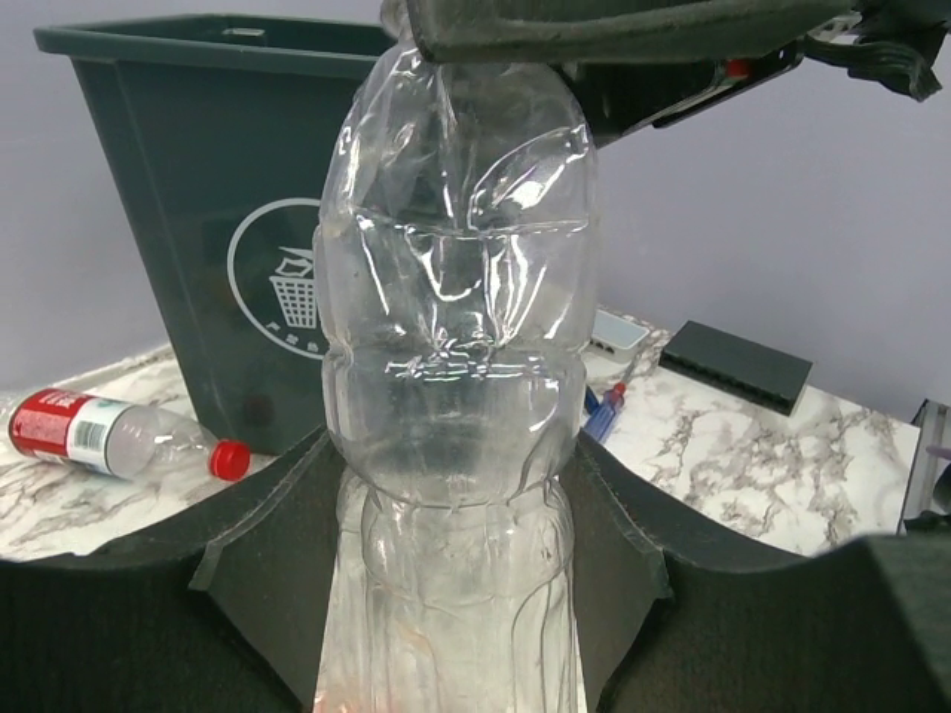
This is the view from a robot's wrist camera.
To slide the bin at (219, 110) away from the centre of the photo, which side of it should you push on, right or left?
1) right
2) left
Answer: 1
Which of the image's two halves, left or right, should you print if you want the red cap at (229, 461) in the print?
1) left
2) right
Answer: 1
